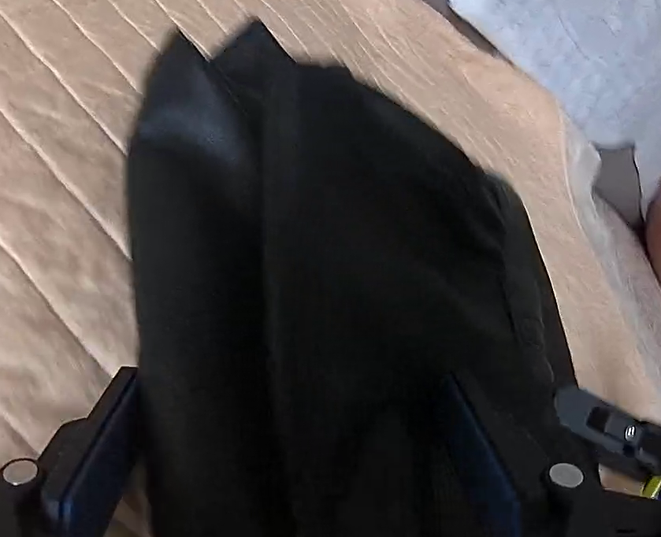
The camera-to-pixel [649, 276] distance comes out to 0.933 meters.
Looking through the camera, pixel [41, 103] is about 0.133 meters away.
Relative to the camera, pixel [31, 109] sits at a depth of 0.129 meters.
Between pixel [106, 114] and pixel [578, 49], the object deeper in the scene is pixel [578, 49].
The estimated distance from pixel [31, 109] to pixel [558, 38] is 0.645 meters.
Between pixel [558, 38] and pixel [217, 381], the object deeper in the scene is pixel [558, 38].
